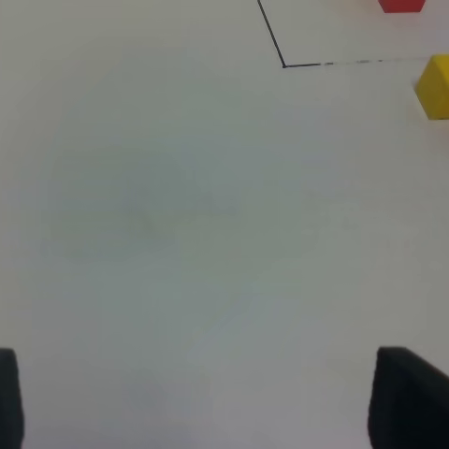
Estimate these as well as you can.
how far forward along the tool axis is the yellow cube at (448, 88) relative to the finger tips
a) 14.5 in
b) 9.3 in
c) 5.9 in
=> a
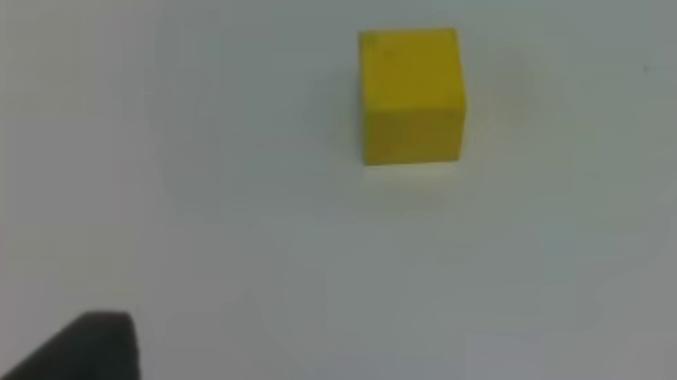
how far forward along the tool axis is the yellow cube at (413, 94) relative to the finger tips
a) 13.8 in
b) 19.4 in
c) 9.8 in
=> c
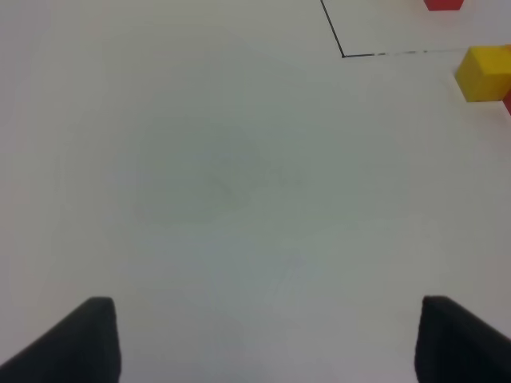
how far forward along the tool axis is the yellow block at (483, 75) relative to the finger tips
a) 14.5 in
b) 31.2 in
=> a
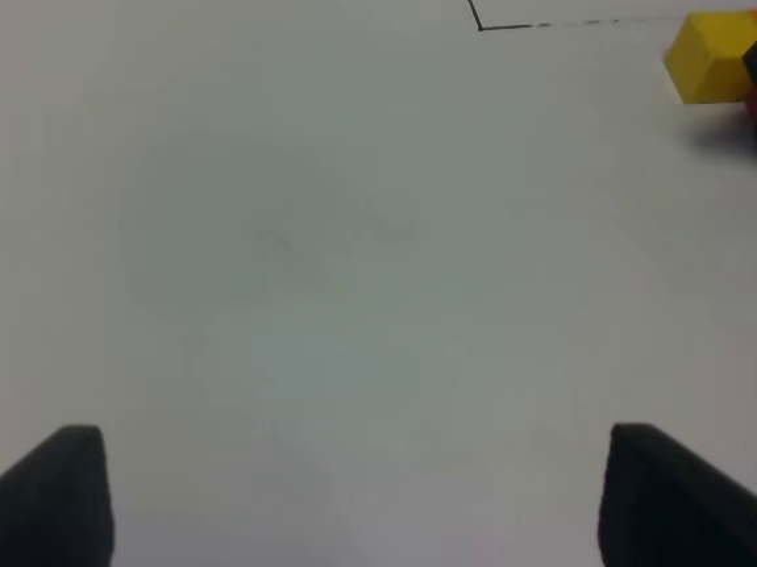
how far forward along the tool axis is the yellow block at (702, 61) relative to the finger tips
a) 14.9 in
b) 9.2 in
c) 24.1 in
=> a
